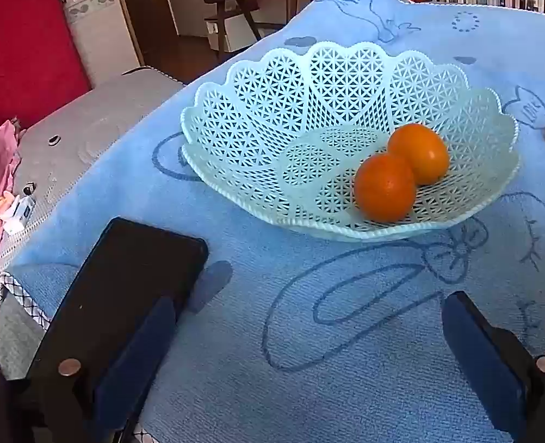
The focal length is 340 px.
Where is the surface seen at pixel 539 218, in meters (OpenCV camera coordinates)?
(0.171, 0.001, 0.165)

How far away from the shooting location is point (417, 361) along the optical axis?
0.133 metres

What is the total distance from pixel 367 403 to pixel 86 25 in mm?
3742

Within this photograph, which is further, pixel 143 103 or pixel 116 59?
pixel 116 59

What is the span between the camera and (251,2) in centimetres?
263.7

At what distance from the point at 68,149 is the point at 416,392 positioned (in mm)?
1603

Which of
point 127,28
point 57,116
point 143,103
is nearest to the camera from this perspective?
point 143,103

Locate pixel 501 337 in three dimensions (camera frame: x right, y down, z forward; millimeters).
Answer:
(60, 32, 70)

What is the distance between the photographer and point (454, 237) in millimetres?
173

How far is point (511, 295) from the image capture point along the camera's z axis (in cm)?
13.8

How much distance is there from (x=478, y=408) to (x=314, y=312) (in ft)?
0.308

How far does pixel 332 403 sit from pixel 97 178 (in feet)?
0.688

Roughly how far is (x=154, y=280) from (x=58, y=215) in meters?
0.093

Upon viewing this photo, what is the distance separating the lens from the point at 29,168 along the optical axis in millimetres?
1291

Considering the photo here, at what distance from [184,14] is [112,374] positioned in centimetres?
526.0

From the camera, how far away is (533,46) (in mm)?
326

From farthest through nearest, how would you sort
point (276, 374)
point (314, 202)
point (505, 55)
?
point (505, 55), point (314, 202), point (276, 374)

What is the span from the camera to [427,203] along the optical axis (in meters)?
0.189

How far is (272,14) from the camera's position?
8.352 feet

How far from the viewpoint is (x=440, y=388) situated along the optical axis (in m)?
0.120

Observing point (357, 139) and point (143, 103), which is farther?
point (143, 103)

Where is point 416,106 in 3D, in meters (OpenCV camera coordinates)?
(0.118, -0.094, 0.246)

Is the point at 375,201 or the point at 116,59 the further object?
the point at 116,59
